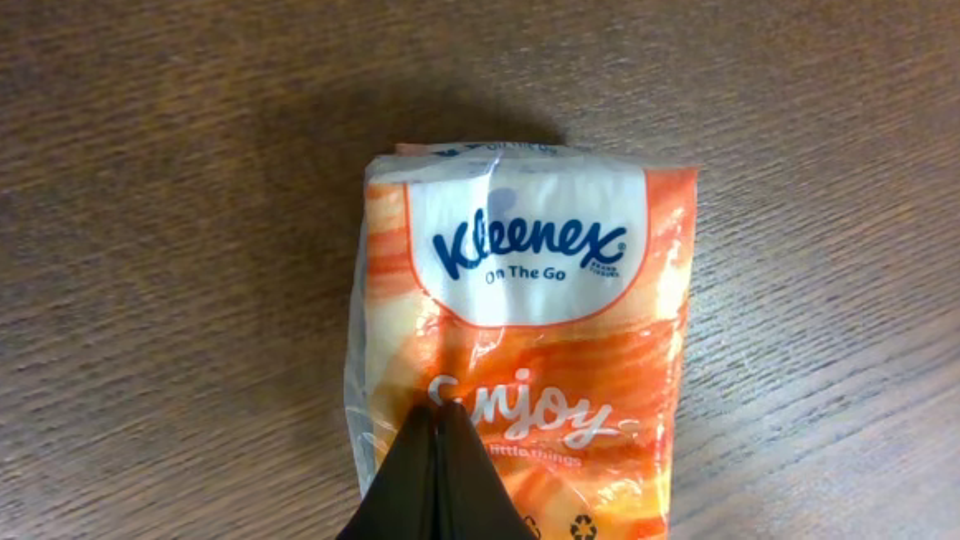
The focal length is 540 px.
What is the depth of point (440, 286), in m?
0.082
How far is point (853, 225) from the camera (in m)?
0.141
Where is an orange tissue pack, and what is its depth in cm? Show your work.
Pixel: (522, 342)
Opposite edges: (351, 324), (683, 354)
Size in pixels = sqrt((683 - 351)^2 + (354 - 324)^2) = 333 px
Physical size ≈ 5.5 cm
Depth = focal length * physical size / size in pixels = 540 * 5.5 / 333 = 8.9 cm
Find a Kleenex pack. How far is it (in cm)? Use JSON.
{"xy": [531, 309], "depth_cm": 8.5}
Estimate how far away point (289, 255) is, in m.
0.097
